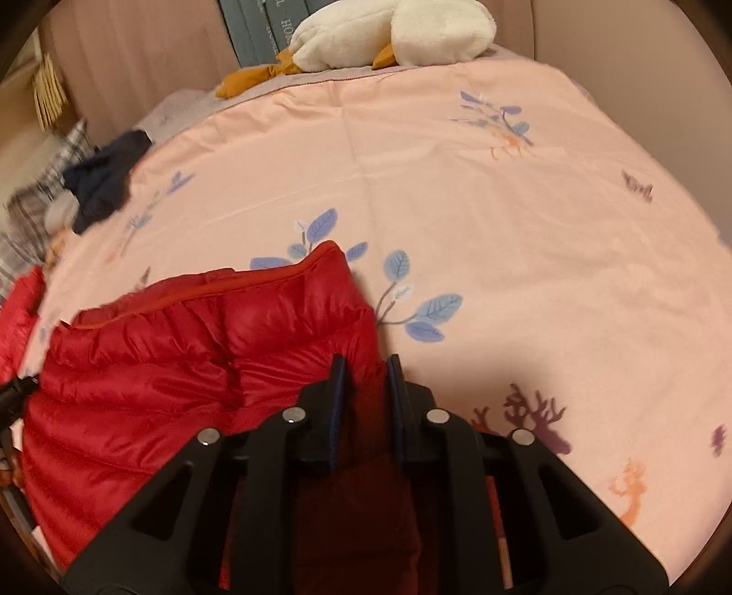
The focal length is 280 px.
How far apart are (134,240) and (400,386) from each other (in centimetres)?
45.9

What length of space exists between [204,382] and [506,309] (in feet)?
0.581

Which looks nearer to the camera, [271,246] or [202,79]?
[271,246]

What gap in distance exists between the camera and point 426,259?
19.4 cm

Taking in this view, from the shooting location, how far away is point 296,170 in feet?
1.033

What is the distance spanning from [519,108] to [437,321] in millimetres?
436

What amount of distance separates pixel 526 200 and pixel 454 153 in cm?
10.5

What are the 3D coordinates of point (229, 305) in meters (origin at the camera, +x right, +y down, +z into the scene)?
(-0.068, 0.007, 0.128)

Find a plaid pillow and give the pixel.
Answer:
(36, 201)

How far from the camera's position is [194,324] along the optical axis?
0.407 feet

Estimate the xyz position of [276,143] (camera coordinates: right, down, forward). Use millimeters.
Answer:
(-146, -239, 393)

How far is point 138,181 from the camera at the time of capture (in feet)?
1.537

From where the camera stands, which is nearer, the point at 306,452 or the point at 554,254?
the point at 306,452

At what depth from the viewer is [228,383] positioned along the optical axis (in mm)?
127

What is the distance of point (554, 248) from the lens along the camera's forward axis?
0.579 feet

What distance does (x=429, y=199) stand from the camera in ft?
0.762

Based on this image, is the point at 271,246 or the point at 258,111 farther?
the point at 258,111

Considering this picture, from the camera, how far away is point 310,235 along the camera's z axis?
235 millimetres
